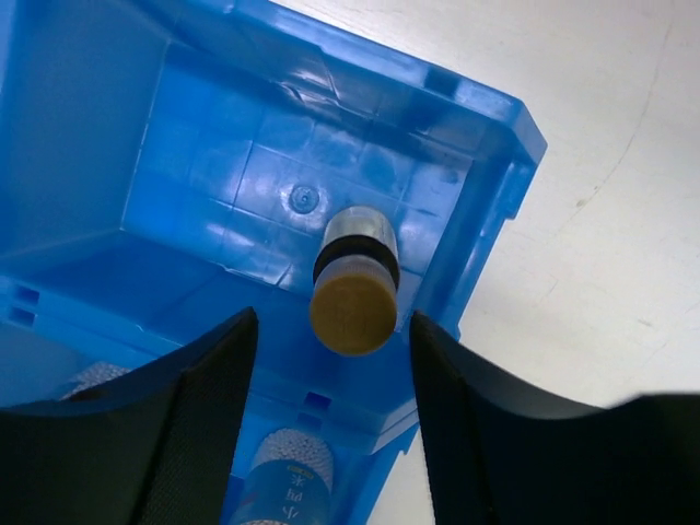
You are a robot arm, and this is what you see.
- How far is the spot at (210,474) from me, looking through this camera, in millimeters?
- Approximately 100 mm
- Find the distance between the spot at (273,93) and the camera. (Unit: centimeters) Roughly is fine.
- Approximately 26 cm
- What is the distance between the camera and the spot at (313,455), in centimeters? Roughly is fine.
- Approximately 29 cm
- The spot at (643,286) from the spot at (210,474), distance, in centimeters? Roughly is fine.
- Approximately 30 cm
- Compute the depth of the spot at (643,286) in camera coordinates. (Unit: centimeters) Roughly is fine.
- Approximately 28 cm
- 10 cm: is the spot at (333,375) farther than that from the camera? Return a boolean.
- True
